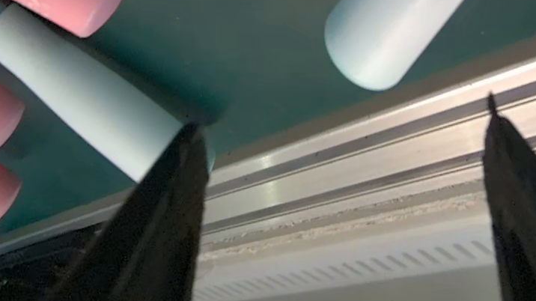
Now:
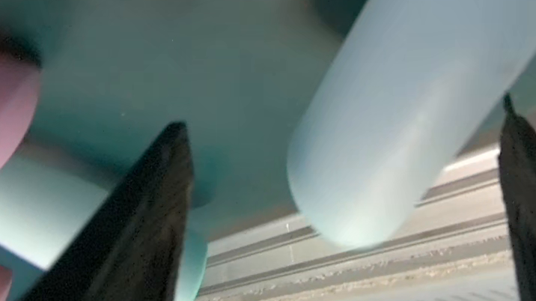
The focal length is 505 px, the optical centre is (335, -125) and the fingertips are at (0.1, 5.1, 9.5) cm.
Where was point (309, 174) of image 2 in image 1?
[341, 35]
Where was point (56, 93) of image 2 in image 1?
out of view
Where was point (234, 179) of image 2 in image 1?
[246, 97]
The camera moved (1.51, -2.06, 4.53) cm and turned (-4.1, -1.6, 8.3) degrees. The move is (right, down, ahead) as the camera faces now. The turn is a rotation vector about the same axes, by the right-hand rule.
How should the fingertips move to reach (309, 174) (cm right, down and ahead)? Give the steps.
In image 1: (341, 35)
Lens distortion: small
With the camera's turn undone = (341, 35) rotated by (4.1, 1.6, -8.3) degrees = (375, -7)
Parallax in y = -7 - 174 = -181 px
Pixels from centre = -7 - (-125) = 118 px
Depth = (focal length · move down - pixels from centre · move ahead) / parallax = (505 · (-2.06) - 118 · 4.53) / (-181) = (-1040.3 - 534.54) / (-181) = -1574.84 / (-181) = 8.7 cm
Right of the camera ≈ -0.4 cm
Down from the camera ≈ 4.8 cm
Offset = (right, down, depth) - fingertips = (-0.4, 4.8, 8.7) - (0.1, 5.1, 9.5) = (-0.5, -0.3, -0.8) cm
Between the fingers? yes
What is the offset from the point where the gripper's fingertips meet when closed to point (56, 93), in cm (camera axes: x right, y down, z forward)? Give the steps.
In image 1: out of view, so can't triangulate
Estimated depth ≈ 13.9 cm
Right of the camera ≈ -7.7 cm
Down from the camera ≈ 5.6 cm
Offset = (right, down, depth) - fingertips = (-7.7, 5.6, 13.9) - (0.1, 5.1, 9.5) = (-7.8, 0.5, 4.4) cm
Between the fingers? no
